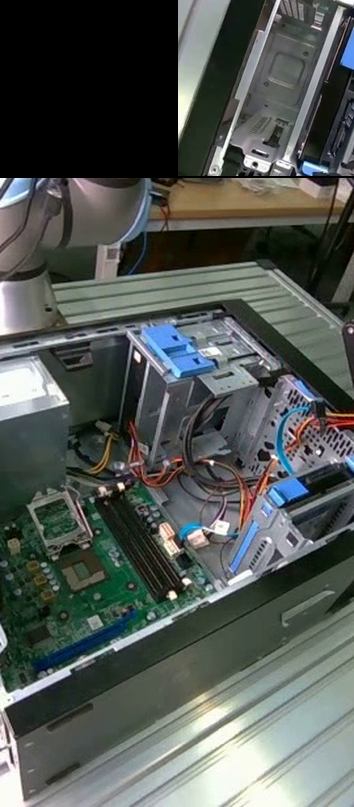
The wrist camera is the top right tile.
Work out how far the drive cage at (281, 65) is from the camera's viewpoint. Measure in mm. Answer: The scene depth at the drive cage at (281, 65) is 353 mm.
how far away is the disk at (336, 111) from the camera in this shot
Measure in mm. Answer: The distance between the lens and the disk at (336, 111) is 198 mm.
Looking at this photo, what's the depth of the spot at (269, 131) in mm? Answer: In this image, the depth of the spot at (269, 131) is roughly 272 mm.
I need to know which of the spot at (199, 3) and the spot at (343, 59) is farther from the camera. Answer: In this photo, of the spot at (199, 3) and the spot at (343, 59), the more distant one is the spot at (199, 3).
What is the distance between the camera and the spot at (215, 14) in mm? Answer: The spot at (215, 14) sits 363 mm from the camera.
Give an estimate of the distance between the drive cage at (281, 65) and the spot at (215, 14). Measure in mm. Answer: Straight-line distance, the drive cage at (281, 65) to the spot at (215, 14): 98 mm.
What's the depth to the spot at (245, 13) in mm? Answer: The distance between the lens and the spot at (245, 13) is 182 mm.
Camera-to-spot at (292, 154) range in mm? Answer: The camera is separated from the spot at (292, 154) by 203 mm.
